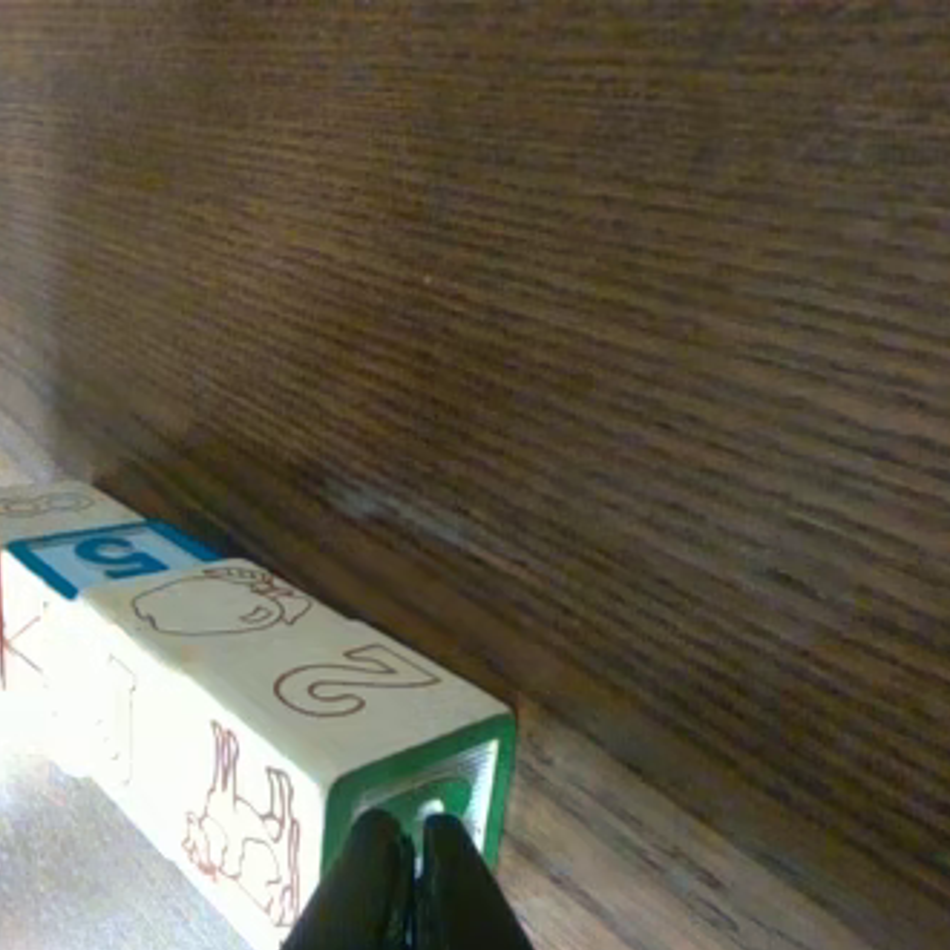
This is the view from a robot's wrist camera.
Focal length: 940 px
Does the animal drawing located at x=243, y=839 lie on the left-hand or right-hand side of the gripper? left
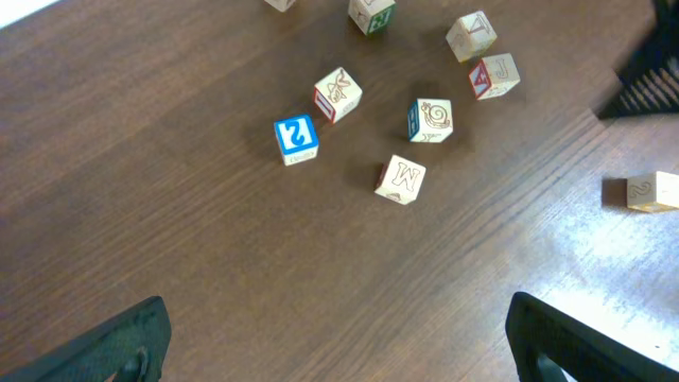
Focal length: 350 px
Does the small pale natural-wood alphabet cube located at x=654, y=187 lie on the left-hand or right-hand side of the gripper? right
